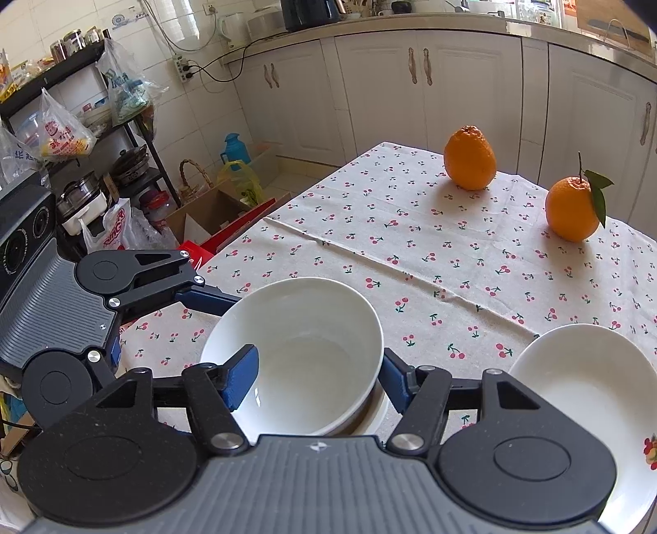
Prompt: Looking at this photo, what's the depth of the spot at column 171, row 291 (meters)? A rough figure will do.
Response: 0.18 meters

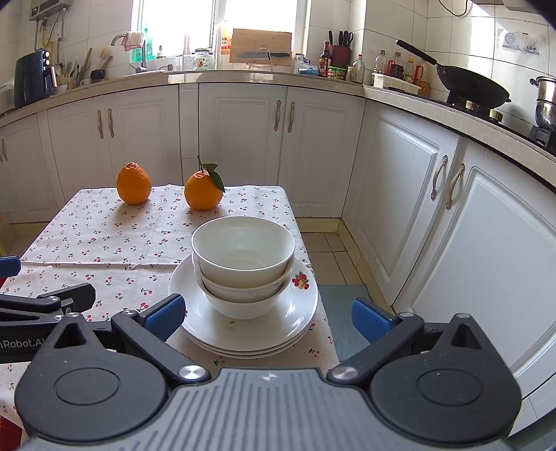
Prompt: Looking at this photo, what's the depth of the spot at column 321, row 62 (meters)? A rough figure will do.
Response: 1.25 meters

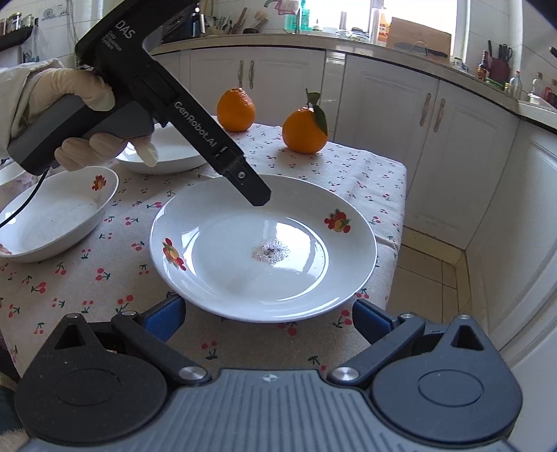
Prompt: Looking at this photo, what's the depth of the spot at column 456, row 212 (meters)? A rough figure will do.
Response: 0.92 meters

